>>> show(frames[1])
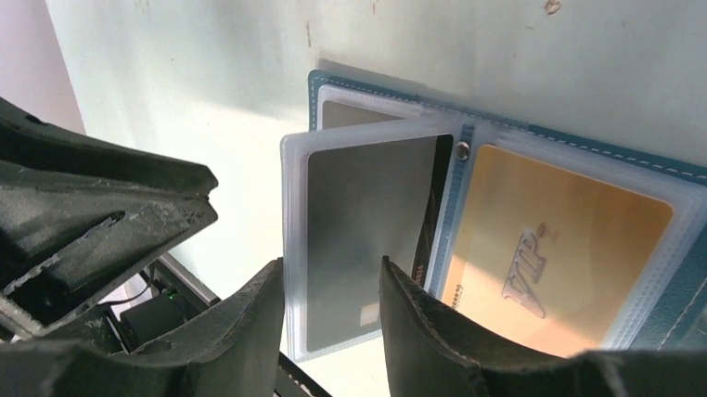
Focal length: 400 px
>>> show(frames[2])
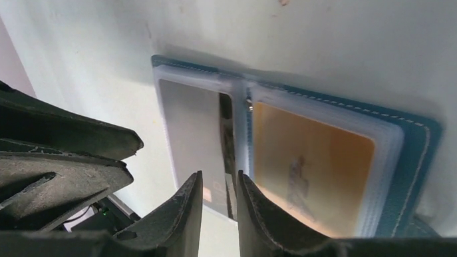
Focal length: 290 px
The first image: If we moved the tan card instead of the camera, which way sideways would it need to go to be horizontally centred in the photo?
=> left
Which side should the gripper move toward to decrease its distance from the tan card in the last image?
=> right
